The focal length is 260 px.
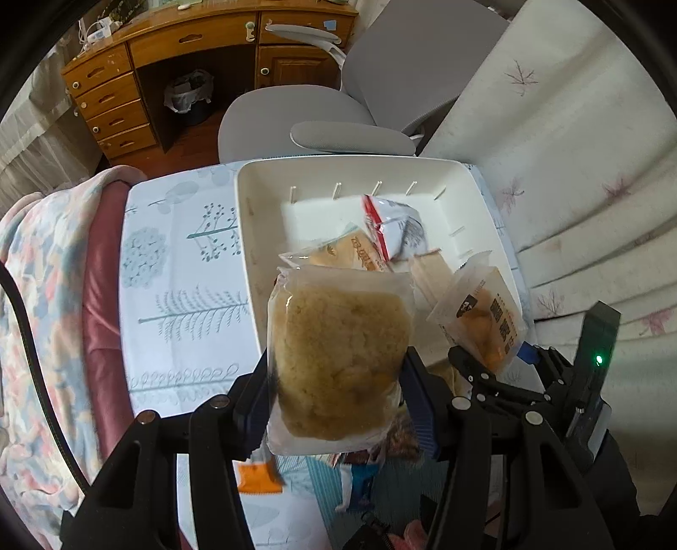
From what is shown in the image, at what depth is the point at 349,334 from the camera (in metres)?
0.10

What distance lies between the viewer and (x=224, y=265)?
0.30 metres

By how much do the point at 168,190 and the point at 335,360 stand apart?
361 mm

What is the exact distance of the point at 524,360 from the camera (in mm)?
217

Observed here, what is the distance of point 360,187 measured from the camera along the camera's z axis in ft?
1.11

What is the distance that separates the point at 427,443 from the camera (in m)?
0.07

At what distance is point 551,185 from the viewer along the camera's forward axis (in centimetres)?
30.3

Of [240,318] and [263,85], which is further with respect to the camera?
[263,85]

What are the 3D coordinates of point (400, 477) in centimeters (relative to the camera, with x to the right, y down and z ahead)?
(8.6, 25.7, 27.7)

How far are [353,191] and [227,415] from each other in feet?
1.07

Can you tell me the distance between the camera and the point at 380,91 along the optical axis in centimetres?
52.5

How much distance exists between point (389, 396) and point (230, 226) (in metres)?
0.29

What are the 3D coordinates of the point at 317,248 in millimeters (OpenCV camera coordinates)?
(-20, -41, 270)

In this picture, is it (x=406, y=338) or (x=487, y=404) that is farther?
(x=487, y=404)

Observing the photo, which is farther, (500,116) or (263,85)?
(263,85)

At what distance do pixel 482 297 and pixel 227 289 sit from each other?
0.888 feet

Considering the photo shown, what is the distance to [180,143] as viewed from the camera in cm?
101.4
